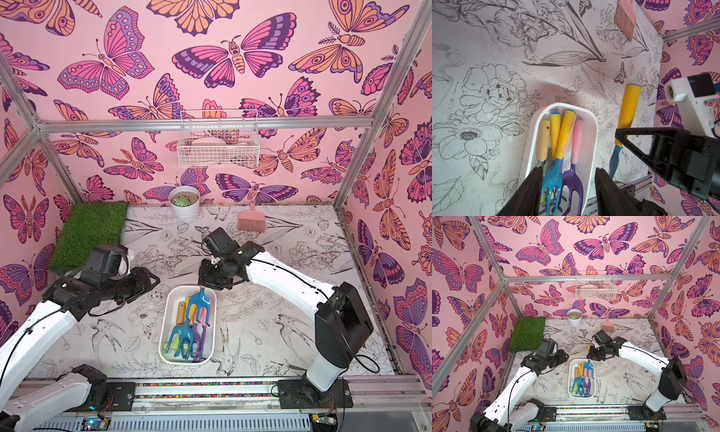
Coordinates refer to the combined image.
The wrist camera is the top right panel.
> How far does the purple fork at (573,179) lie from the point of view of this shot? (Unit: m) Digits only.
0.294
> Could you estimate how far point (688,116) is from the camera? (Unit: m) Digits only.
0.184
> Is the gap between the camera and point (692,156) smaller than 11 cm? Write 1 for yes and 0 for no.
0
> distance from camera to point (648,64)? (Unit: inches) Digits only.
23.2
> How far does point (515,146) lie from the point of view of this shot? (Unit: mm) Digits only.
245
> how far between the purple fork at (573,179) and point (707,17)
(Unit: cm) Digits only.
84.6
